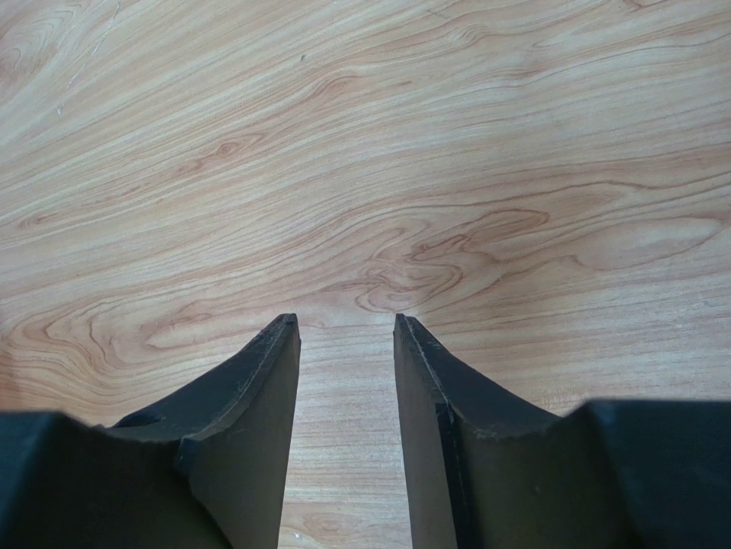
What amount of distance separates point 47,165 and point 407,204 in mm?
228

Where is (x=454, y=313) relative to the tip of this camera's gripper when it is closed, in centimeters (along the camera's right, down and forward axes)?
(4.1, -0.2, 4.5)

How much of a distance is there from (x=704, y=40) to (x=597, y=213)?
0.205 ft

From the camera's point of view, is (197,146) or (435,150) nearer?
(435,150)

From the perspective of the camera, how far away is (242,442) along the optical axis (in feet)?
0.247

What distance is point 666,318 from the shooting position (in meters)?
0.168

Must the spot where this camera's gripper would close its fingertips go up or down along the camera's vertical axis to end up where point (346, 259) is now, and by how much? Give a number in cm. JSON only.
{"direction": "up", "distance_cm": 2.3}

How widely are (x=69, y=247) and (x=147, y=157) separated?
0.078 metres

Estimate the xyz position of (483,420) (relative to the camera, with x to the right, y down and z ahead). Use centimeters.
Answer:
(1.7, 2.1, 7.2)

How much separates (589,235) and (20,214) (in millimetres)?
319

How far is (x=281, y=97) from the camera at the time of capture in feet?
0.731

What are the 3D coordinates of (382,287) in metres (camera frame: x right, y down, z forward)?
(0.007, 0.005, 0.206)

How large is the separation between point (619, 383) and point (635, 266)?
41 mm

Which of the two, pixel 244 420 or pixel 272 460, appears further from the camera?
pixel 272 460

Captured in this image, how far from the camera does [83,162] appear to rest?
0.273 meters

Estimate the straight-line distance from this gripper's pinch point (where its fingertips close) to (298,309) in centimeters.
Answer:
7.6

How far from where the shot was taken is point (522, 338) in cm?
18.5

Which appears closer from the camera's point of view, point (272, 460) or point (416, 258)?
point (272, 460)

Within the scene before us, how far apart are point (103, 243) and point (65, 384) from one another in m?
0.090

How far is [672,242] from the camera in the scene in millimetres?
166

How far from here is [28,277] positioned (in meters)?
0.295

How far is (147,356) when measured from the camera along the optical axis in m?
0.258

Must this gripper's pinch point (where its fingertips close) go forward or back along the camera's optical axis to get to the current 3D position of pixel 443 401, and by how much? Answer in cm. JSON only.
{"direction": "back", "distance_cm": 6.7}

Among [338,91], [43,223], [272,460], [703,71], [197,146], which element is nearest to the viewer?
[272,460]

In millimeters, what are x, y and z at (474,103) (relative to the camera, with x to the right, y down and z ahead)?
(42, -66, 190)

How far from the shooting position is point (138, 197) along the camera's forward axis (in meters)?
0.258

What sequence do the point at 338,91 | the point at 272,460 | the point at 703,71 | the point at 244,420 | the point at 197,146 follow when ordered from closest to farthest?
the point at 244,420 < the point at 272,460 < the point at 703,71 < the point at 338,91 < the point at 197,146
